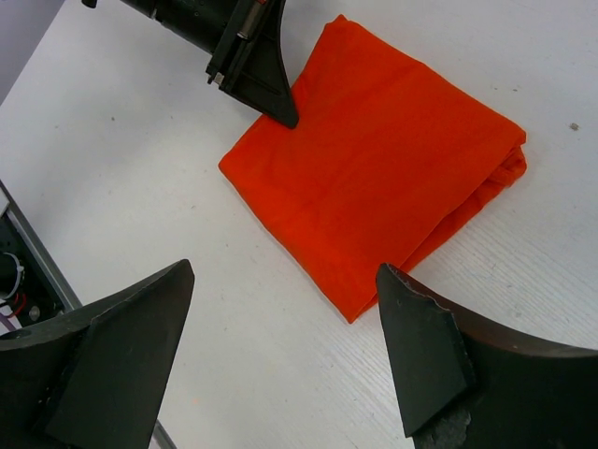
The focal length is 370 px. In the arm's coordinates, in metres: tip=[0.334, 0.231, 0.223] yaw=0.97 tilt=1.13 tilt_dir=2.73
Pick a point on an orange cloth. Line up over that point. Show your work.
Orange cloth: pixel (393, 156)
Going straight down, the gripper lands at: (370, 289)
Error right in the picture ≈ 0.025 m
Error up in the picture ≈ 0.114 m
Picture right, in the arm's axes = (cos(yaw), sin(yaw)) = (cos(0.97), sin(0.97)) = (0.565, 0.825)
Picture up, in the arm's axes = (-sin(yaw), cos(yaw)) = (-0.825, 0.565)
Move = error right * picture right + error up * picture up = 0.025 * (0.565, 0.825) + 0.114 * (-0.825, 0.565) = (-0.080, 0.085) m
Target = tip + move = (0.334, 0.231) + (-0.080, 0.085) = (0.254, 0.316) m
Distance to move = sqrt((-0.080)^2 + 0.085^2) = 0.117 m
Already lined up (within 0.02 m)? 0.117 >= 0.02, so no
